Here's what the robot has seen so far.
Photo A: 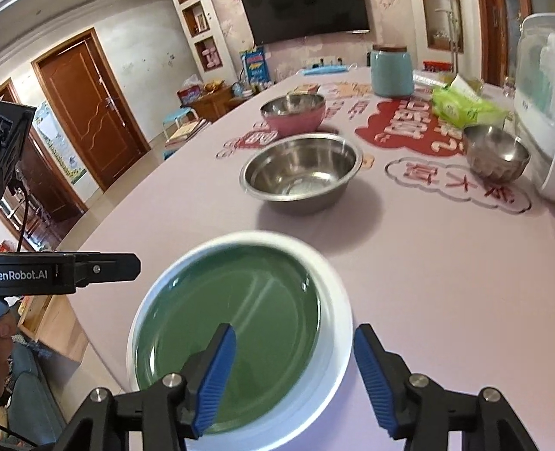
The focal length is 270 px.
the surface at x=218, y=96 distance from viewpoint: 235.3 cm
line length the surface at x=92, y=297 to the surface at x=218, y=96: 248.0 cm
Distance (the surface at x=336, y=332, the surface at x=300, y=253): 8.8 cm
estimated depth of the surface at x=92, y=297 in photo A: 32.4 cm
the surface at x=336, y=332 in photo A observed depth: 18.2 cm
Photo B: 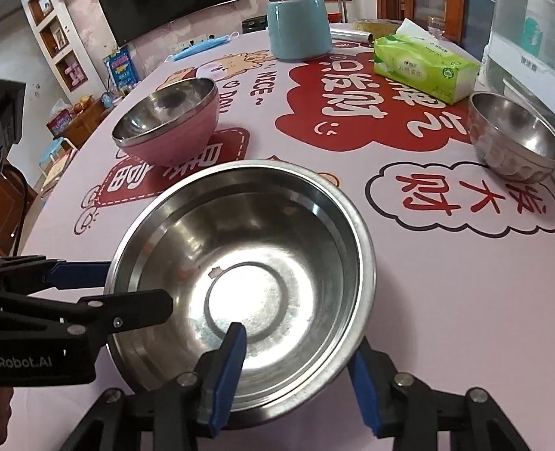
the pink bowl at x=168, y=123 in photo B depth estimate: 20.5 cm
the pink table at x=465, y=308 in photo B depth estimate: 13.1 cm
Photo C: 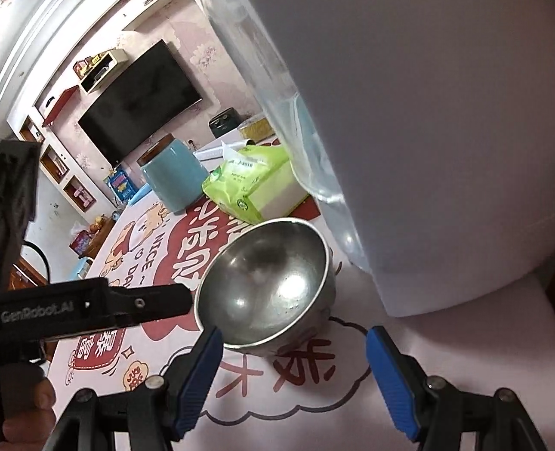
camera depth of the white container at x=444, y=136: 6.6 cm
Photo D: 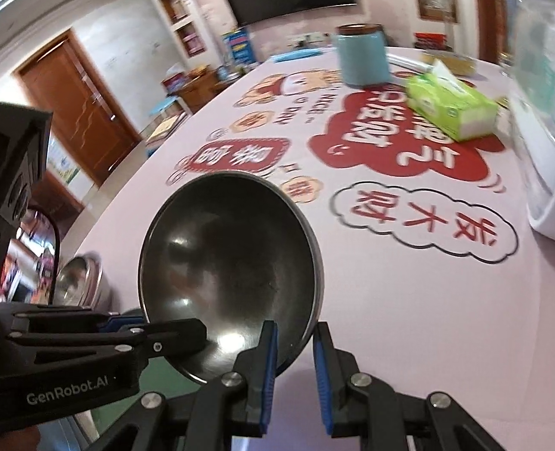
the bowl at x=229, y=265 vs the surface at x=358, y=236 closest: the bowl at x=229, y=265
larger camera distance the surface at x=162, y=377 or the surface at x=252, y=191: the surface at x=162, y=377
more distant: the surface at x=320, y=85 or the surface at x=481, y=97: the surface at x=320, y=85
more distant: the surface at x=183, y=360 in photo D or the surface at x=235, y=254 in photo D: the surface at x=235, y=254 in photo D
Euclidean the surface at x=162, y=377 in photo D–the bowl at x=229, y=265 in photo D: 14.3 cm
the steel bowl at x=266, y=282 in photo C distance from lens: 21.3 cm
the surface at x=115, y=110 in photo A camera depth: 284.0 cm
